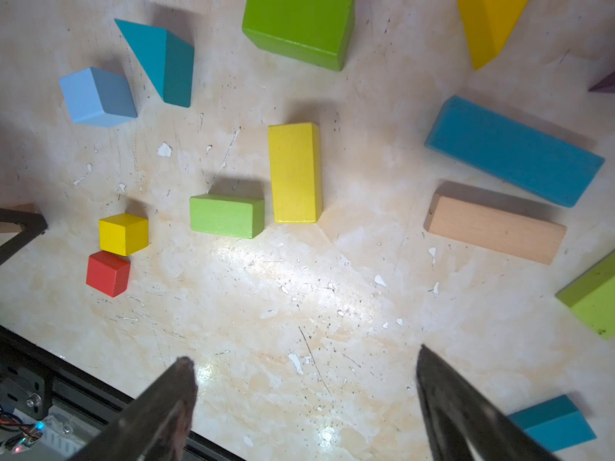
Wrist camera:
If the light blue block @ <98, 97> and the yellow cube @ <293, 140> swapped places, would the light blue block @ <98, 97> end up farther right in the picture? Answer: yes
If you trim the photo inward from its left edge, which gets cut off first, the light blue block @ <98, 97> or the yellow cube @ <293, 140>? Answer: the light blue block
Is the red cube @ <108, 269>'s pixel x-coordinate less than half the image width? Answer: yes
Compared with panning right, does panning the camera left carry more or less chance of the red cube @ <108, 269> blocking the middle of the view? Answer: more
